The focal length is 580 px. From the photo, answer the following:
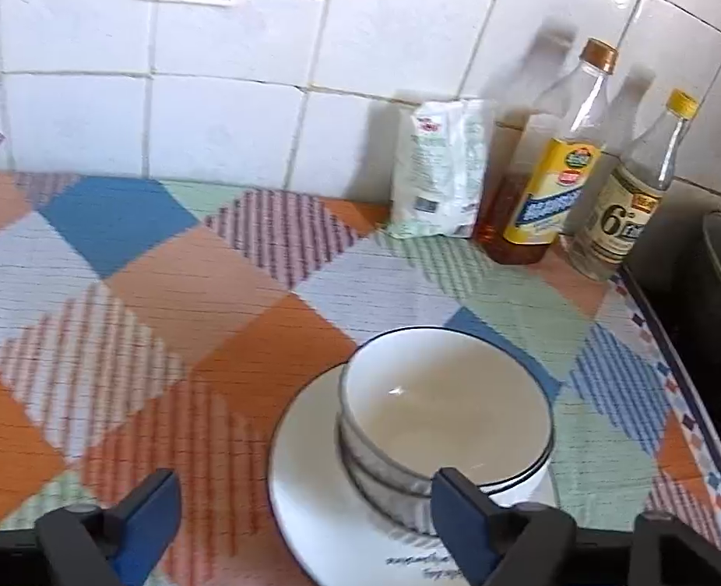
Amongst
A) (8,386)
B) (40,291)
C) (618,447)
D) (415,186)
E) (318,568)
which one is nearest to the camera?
(318,568)

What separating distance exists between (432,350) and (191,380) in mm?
188

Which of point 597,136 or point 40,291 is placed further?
point 597,136

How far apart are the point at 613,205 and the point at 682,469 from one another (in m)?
0.298

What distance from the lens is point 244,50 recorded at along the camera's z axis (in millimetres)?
490

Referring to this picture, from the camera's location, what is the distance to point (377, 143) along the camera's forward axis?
589mm

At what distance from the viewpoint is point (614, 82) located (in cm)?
56.5

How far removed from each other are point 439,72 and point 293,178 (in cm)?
19.0

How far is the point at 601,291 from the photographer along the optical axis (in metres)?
0.658

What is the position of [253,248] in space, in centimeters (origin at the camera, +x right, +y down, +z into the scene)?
(-10.0, -4.2, 53.7)

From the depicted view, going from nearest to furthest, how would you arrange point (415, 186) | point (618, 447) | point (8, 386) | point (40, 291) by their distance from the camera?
point (8, 386) → point (40, 291) → point (618, 447) → point (415, 186)

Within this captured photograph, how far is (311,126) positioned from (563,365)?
34.5cm

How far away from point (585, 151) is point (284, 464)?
0.428m

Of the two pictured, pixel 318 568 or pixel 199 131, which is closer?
pixel 318 568

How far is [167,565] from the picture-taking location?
311 mm

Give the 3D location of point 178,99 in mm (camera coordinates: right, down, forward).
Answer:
(-169, -189, 511)

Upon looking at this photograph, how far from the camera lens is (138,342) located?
0.426m

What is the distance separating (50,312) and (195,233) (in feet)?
0.530

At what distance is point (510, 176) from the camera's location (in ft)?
1.952

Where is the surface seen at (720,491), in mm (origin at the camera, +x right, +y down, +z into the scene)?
(379, 191, 482)

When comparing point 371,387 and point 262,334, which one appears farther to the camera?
point 262,334

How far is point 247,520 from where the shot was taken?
351 mm

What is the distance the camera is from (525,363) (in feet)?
1.740
